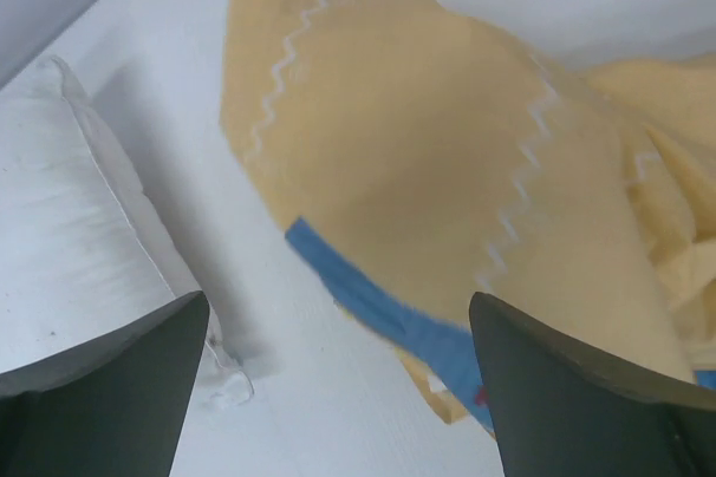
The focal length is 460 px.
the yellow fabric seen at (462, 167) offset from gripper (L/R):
right: 3 in
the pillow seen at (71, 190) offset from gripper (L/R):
left: 9 in
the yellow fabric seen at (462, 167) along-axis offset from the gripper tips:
4 in
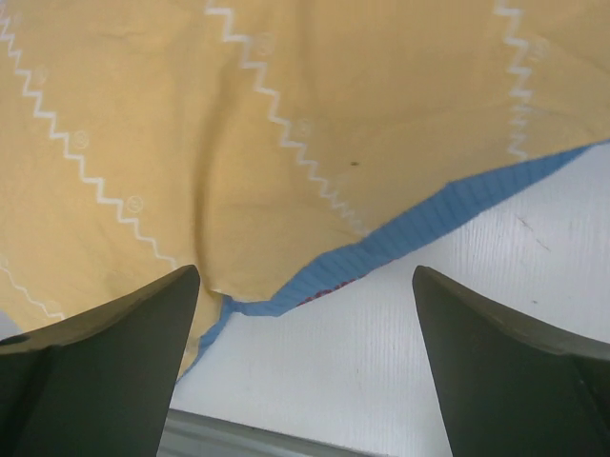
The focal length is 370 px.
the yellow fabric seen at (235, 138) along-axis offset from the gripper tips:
4 in
